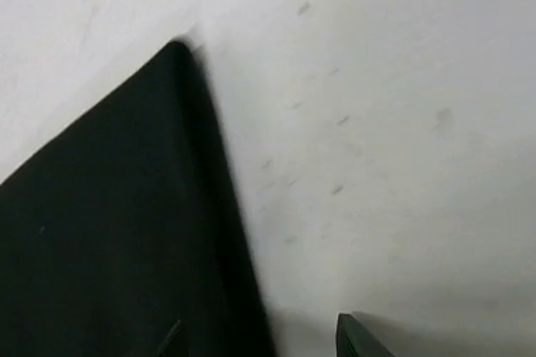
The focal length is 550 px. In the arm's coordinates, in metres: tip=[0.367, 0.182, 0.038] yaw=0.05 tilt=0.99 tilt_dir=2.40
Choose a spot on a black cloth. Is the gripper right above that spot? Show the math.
Black cloth: pixel (112, 240)
Spot straight below the gripper: (311, 311)
Gap right in the picture: about -0.104 m
Gap up in the picture: about 0.008 m
Picture right, in the arm's axes = (cos(yaw), sin(yaw)) = (cos(0.05), sin(0.05)) = (0.999, 0.050)
Picture up, in the arm's axes = (-sin(yaw), cos(yaw)) = (-0.050, 0.999)
Move = gap right * picture right + gap up * picture up = -0.104 * (0.999, 0.050) + 0.008 * (-0.050, 0.999) = (-0.104, 0.003) m
New position = tip + move = (0.367, 0.182) + (-0.104, 0.003) = (0.263, 0.185) m
Length of the move = sqrt((-0.104)^2 + 0.003^2) = 0.104 m
Lined up (within 0.02 m)? 0.104 >= 0.02, so no
